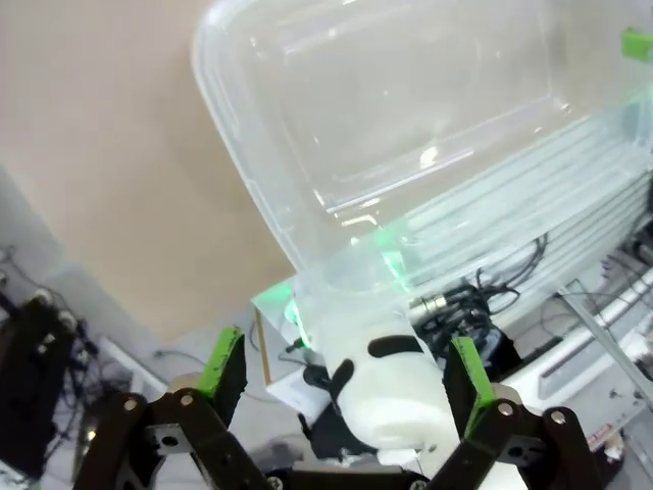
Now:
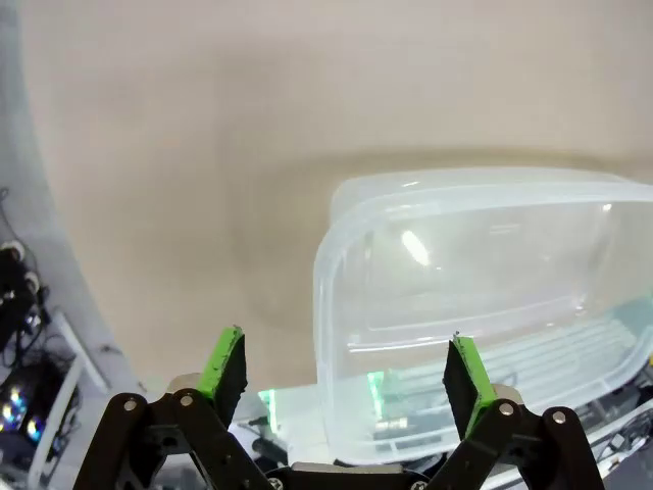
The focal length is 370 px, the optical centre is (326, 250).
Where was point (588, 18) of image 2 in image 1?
out of view
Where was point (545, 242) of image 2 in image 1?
[487, 37]
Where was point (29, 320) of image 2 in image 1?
[78, 357]
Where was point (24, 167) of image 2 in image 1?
[20, 217]
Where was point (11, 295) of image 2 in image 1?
[50, 338]
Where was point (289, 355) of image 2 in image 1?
[270, 240]
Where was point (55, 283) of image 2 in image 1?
[89, 312]
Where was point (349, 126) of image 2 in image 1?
out of view
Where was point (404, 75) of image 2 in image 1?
out of view
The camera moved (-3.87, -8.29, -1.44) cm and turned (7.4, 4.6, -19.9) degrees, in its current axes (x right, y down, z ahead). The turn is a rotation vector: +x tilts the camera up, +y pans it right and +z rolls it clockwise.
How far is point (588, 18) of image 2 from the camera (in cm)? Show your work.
Same point in image 1: out of view, so can't triangulate
Depth by eye ≈ 20.2 cm
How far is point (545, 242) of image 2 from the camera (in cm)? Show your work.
Same point in image 1: (487, 37)
Lens distortion: too large to triangulate
Depth by eye ≈ 29.4 cm
